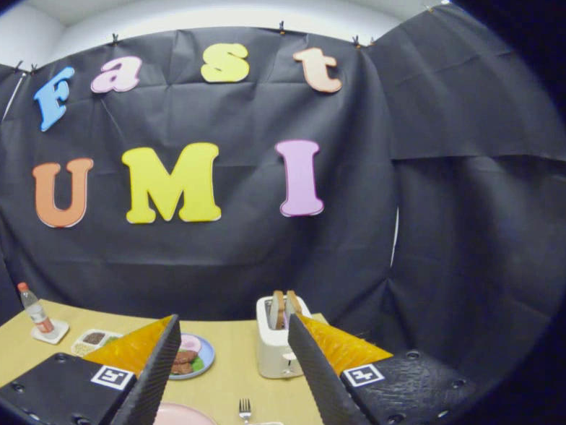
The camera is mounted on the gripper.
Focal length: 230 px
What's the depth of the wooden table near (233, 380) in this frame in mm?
401 mm.
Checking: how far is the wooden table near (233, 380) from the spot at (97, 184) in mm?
840 mm.
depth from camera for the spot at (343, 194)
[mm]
880 mm.
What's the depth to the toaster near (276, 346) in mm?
380 mm.
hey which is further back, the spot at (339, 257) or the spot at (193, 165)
The spot at (339, 257).
